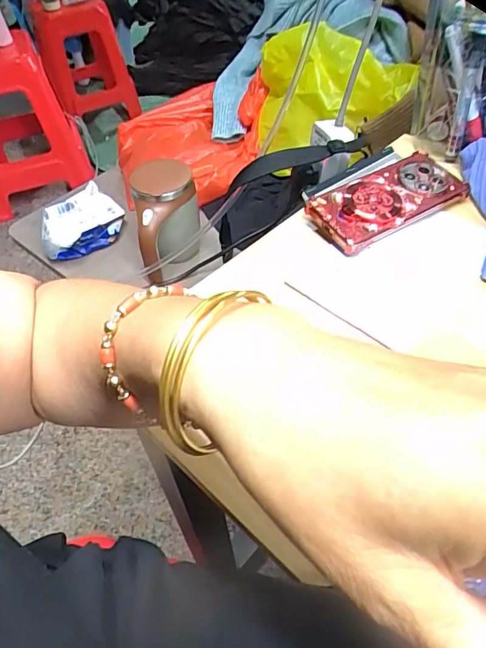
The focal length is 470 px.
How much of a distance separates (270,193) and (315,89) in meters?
0.18

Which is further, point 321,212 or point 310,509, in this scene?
point 321,212

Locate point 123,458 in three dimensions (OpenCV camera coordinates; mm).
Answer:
(-280, 315, 1091)

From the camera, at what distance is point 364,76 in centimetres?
64.2

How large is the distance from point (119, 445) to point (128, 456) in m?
0.04

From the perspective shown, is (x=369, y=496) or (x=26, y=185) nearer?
(x=369, y=496)

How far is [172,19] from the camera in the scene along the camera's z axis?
235.5 centimetres

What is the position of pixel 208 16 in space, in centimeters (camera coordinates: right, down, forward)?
(-17.3, -155.4, 235.1)

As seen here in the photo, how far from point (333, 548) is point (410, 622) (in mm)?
23

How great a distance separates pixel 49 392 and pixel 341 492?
0.18 metres

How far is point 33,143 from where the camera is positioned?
2.10 metres

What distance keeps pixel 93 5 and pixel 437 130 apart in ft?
5.86

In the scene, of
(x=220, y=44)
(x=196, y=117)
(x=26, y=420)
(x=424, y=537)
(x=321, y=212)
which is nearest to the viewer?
(x=424, y=537)

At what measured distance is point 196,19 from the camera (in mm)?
2303

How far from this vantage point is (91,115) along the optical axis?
7.042 feet

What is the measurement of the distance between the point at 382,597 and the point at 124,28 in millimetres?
2666

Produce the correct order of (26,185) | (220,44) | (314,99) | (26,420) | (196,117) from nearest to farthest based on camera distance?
(26,420) → (314,99) → (196,117) → (26,185) → (220,44)

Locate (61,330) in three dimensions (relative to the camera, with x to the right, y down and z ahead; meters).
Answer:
(-0.090, 0.003, 0.231)

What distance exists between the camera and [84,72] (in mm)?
2108

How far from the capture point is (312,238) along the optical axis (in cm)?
49.7

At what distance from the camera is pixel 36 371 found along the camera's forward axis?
0.24m

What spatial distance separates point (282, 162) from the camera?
1.862ft

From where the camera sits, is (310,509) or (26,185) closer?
(310,509)
